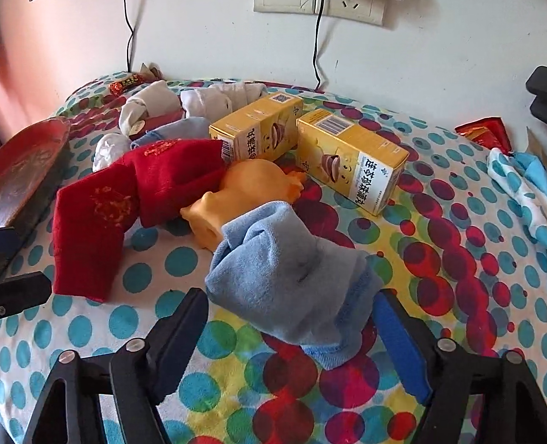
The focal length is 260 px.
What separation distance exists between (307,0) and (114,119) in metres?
0.31

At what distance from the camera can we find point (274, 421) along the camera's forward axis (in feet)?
0.35

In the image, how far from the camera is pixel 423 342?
6.8 cm

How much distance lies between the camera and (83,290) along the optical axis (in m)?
0.14

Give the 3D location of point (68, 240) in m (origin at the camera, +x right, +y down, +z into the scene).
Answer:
(-0.136, 0.012, 0.133)

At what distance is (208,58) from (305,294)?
41.6cm

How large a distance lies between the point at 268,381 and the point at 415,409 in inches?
3.42

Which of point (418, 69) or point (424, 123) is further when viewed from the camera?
point (424, 123)

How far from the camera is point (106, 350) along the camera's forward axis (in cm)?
12.7

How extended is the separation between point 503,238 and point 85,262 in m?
0.34

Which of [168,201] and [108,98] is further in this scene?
[108,98]

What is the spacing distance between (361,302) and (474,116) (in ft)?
1.00

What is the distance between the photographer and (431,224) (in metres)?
0.18

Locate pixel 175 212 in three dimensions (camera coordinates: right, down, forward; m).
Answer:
(-0.069, -0.007, 0.175)

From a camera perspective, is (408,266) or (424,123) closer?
(408,266)

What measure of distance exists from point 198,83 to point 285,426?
43.4cm

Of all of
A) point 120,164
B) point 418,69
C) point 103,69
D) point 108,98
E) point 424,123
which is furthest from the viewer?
point 103,69

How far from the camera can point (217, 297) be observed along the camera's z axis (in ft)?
0.40

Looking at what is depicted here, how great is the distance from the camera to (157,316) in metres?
0.14

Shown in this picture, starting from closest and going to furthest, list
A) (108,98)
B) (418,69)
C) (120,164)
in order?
(120,164) < (418,69) < (108,98)

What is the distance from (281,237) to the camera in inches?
4.54

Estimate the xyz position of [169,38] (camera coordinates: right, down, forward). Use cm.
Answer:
(-19.5, -33.1, 36.0)

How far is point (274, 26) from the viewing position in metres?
0.29
